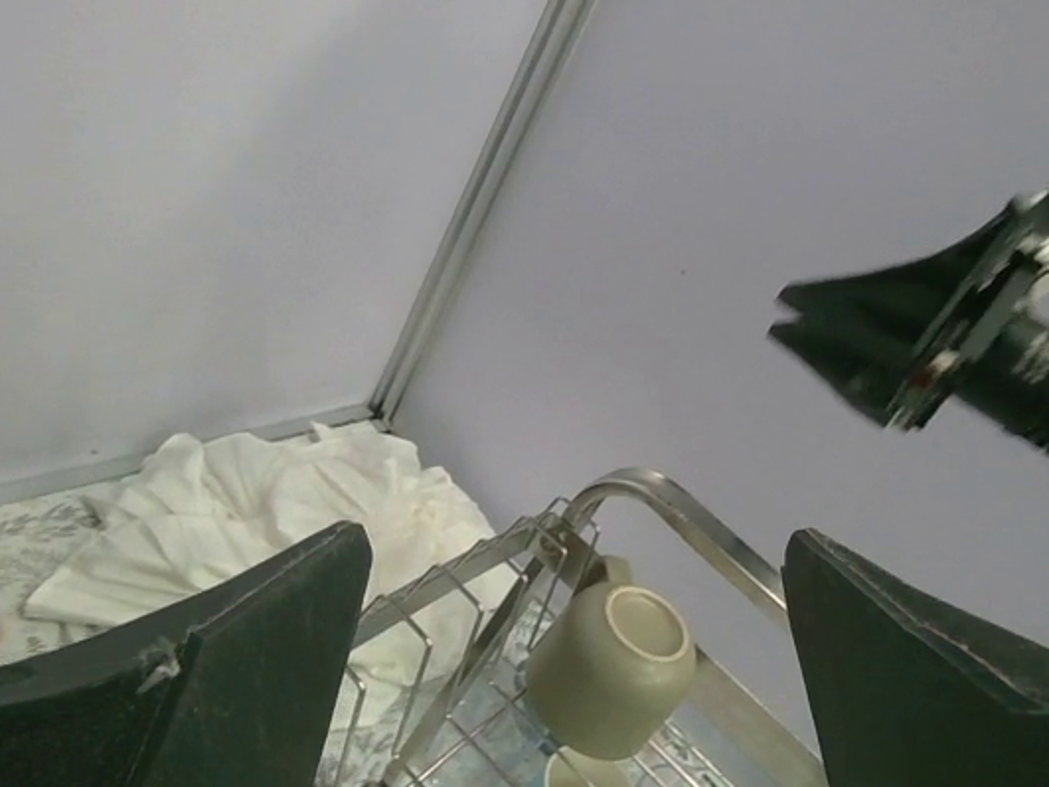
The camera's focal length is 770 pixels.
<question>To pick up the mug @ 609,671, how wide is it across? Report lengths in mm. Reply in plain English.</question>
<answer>The real-world width of the mug @ 609,671 is close to 60mm.</answer>
